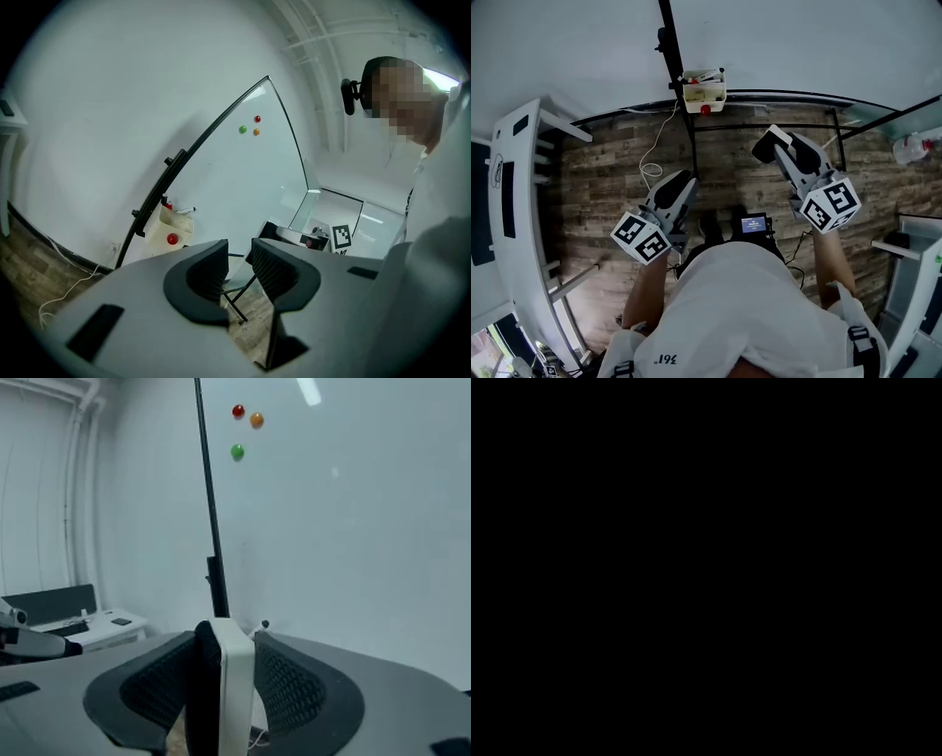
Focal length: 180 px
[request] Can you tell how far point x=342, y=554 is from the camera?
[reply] Roughly 11.2 inches
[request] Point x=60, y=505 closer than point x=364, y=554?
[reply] No
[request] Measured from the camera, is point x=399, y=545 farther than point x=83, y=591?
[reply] No
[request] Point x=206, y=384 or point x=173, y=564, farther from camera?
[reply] Point x=173, y=564
